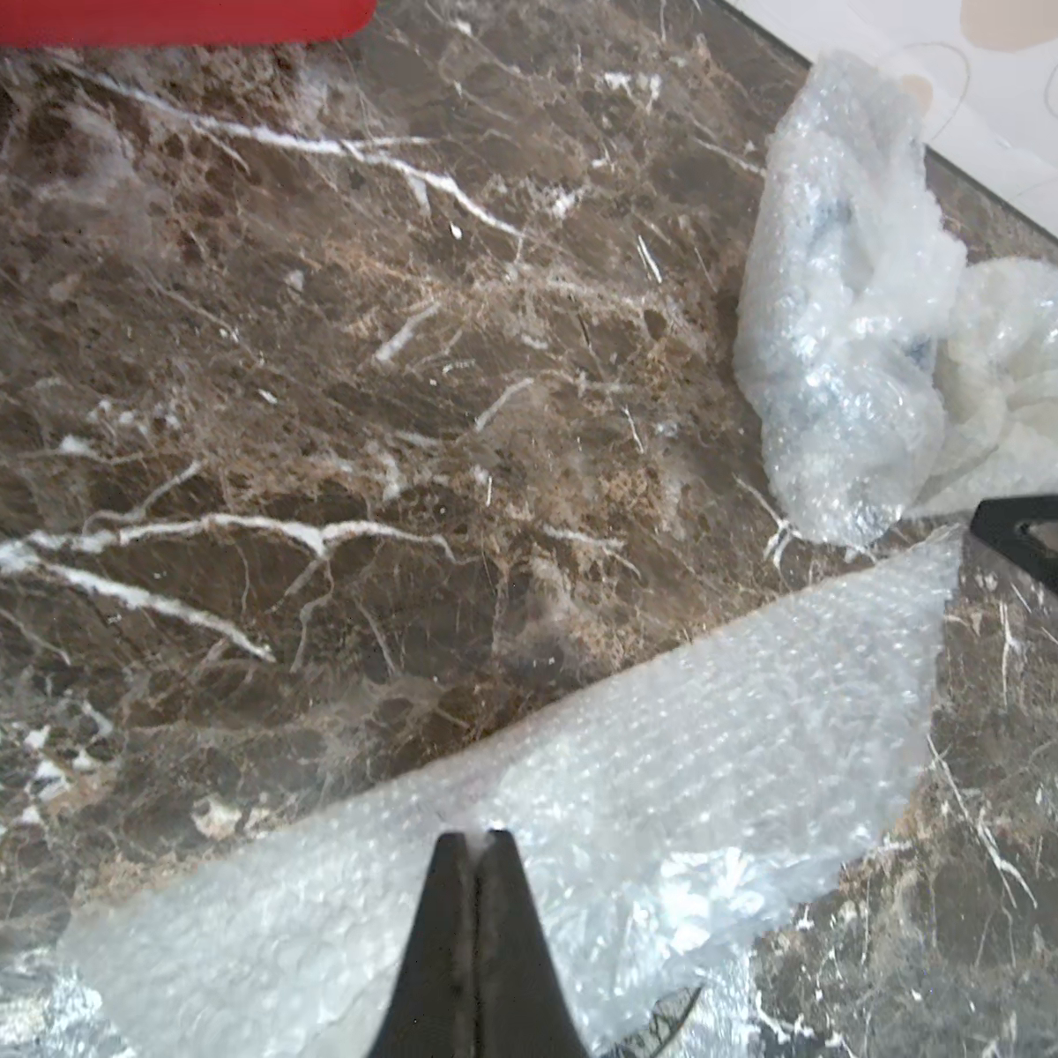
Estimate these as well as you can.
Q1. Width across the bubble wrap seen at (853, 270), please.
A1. approximately 108 millimetres

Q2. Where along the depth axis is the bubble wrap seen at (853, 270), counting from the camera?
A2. approximately 285 millimetres

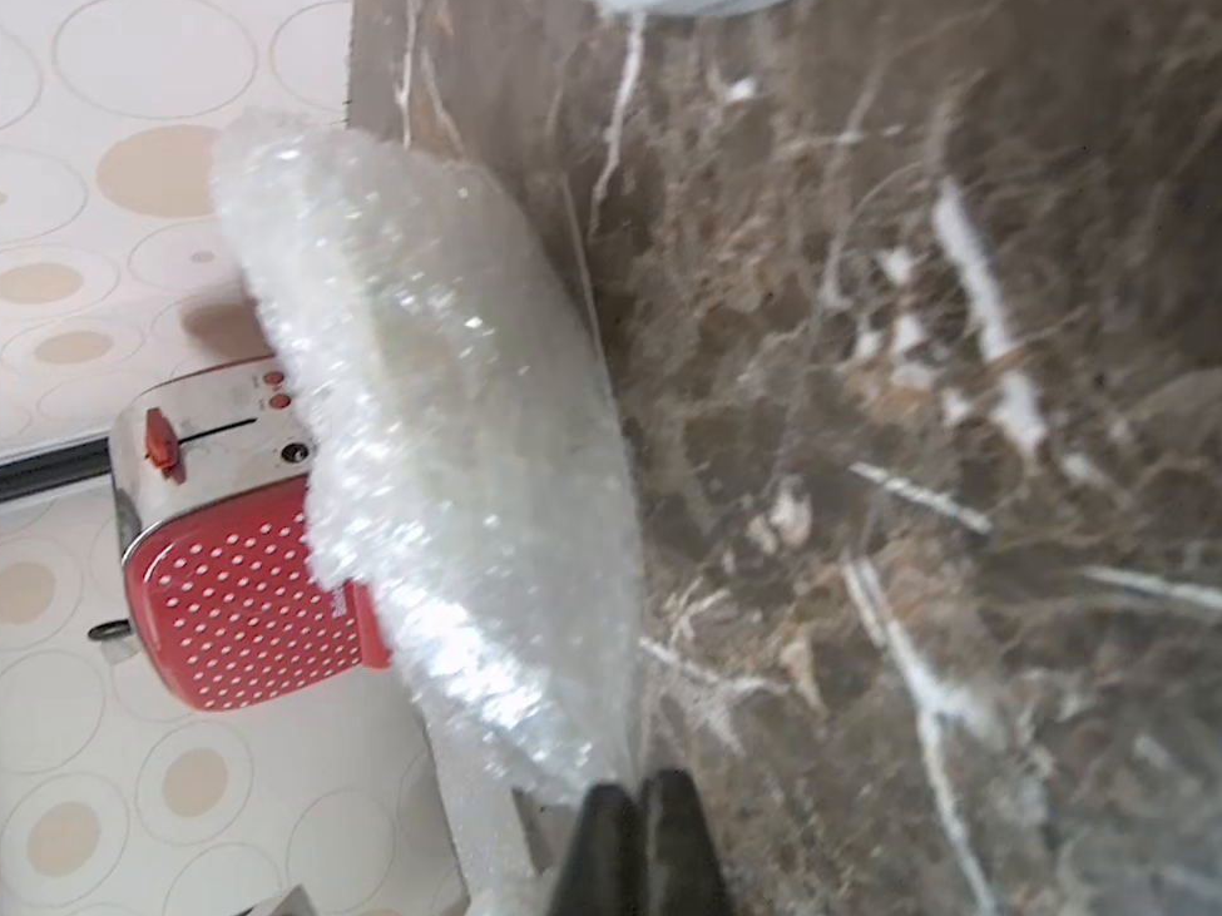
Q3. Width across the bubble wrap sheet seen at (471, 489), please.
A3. approximately 81 millimetres

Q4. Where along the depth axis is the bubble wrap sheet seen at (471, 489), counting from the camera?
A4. approximately 199 millimetres

